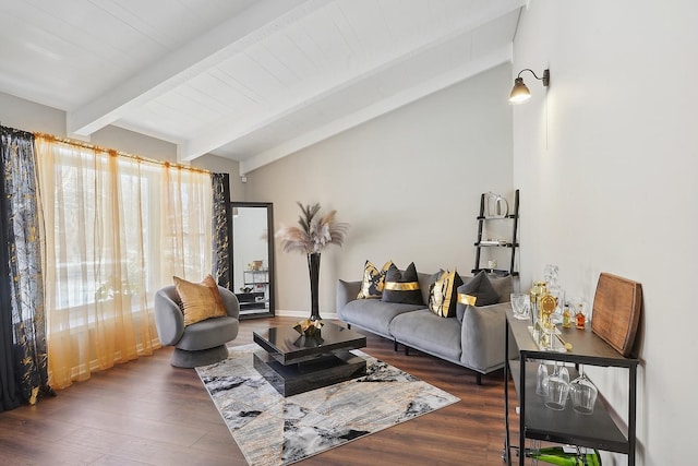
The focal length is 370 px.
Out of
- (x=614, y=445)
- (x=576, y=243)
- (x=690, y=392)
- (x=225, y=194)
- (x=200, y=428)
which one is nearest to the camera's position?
(x=690, y=392)

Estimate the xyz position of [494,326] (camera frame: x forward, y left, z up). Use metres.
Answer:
(3.19, -1.25, -0.80)

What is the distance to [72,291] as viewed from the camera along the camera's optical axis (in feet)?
11.3

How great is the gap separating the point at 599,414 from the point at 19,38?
3.85m

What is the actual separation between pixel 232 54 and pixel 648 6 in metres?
2.51

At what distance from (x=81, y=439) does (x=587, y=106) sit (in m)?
3.56

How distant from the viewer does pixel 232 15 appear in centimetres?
265

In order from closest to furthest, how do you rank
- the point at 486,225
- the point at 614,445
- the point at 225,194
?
1. the point at 614,445
2. the point at 486,225
3. the point at 225,194

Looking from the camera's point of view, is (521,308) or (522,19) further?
(522,19)

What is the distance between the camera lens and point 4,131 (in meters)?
2.93

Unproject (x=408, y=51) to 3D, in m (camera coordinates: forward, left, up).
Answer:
(3.55, -0.57, 1.73)

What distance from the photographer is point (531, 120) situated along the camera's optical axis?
3170 mm

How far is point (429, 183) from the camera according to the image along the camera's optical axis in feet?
16.4

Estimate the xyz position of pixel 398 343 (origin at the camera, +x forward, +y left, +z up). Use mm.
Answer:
(4254, -567, -1258)

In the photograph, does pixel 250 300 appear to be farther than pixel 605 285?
Yes

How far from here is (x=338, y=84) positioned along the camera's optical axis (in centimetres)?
383

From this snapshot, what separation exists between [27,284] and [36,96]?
1595 millimetres

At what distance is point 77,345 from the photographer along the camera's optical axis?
3.49 metres

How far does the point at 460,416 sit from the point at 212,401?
6.32 ft

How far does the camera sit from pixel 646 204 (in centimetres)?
121

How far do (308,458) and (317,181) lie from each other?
4.17 meters

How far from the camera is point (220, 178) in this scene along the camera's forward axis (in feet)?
17.7
